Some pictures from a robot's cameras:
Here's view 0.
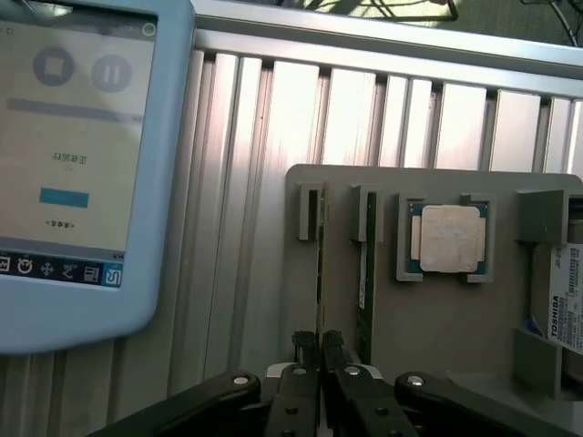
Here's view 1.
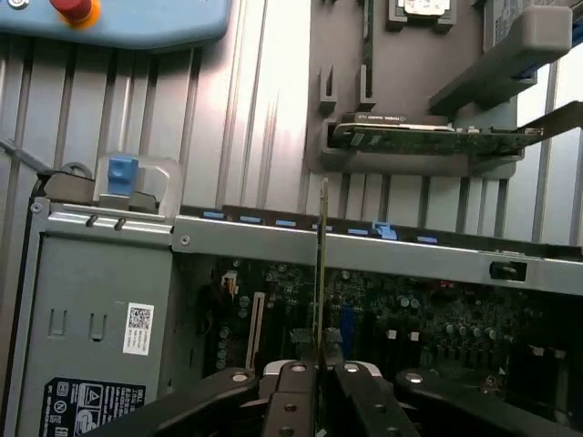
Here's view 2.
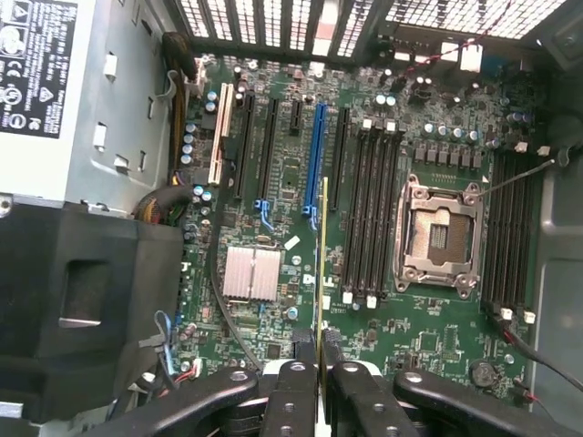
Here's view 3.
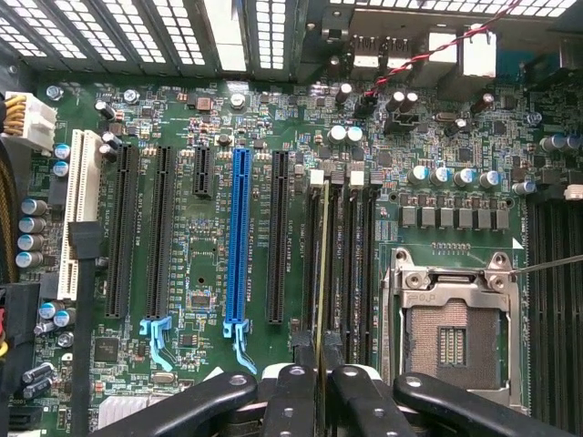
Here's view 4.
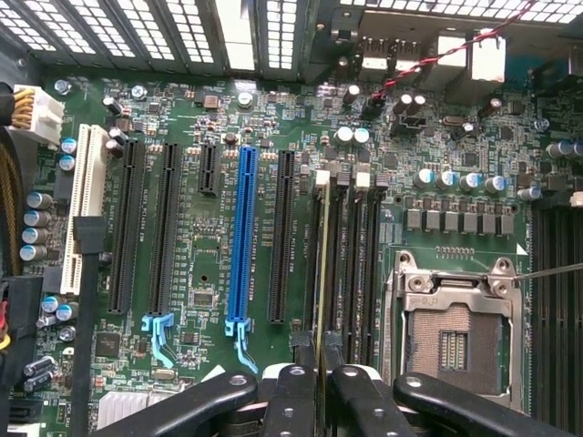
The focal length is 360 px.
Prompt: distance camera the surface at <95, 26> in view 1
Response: 30.1 cm

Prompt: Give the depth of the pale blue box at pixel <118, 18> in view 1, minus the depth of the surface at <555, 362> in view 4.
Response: 11.0 cm

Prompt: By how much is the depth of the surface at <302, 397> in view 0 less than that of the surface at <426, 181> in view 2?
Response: 22.7 cm

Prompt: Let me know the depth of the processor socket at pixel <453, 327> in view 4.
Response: 19.1 cm

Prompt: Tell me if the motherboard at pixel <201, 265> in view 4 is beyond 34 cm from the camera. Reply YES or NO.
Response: NO

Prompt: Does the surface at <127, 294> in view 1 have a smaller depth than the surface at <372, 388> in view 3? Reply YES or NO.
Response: NO

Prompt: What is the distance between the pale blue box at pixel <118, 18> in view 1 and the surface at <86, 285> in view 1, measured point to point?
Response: 24.4 cm

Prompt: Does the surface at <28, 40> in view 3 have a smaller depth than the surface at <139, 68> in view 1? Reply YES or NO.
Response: YES

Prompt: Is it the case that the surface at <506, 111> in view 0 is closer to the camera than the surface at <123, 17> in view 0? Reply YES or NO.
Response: NO

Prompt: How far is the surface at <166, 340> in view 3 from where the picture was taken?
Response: 18.8 cm

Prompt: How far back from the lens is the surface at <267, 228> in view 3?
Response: 19.5 cm

